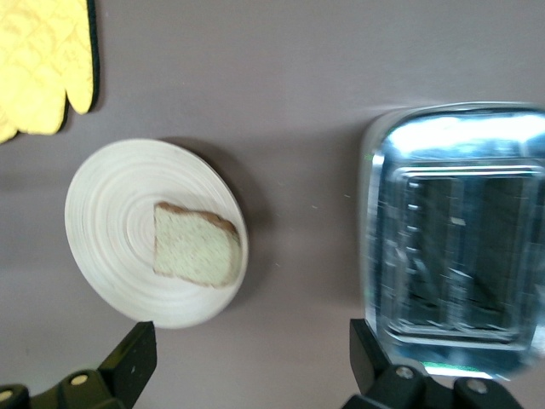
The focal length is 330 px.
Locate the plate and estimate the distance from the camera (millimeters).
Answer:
(111, 230), 554 millimeters

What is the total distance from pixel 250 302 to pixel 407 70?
16.15 inches

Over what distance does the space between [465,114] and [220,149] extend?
32.8 cm

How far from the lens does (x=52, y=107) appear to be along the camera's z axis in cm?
51.2

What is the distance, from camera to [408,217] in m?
0.28

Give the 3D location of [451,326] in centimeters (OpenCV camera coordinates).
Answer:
(16.2, 11.1, 29.9)

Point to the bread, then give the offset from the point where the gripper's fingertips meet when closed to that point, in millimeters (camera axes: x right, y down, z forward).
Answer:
[197, 248], offset (-105, 4, 328)

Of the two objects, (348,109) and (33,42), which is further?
(33,42)

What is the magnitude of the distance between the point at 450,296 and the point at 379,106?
0.25 m

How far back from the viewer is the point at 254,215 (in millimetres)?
504

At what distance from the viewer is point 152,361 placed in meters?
0.14

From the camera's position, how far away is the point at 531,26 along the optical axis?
375 mm

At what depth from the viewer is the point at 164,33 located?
461mm

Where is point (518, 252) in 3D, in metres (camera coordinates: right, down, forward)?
(0.206, 0.039, 0.275)

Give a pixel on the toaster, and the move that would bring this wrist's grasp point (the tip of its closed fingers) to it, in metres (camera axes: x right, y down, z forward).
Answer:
[456, 230], offset (0.166, -0.039, 0.114)

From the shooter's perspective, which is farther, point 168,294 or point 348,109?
point 168,294

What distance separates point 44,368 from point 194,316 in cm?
41.6

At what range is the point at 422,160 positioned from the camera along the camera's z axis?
263 millimetres

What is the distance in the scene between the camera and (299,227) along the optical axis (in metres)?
0.49

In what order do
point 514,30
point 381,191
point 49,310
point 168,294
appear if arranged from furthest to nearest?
point 49,310
point 168,294
point 514,30
point 381,191
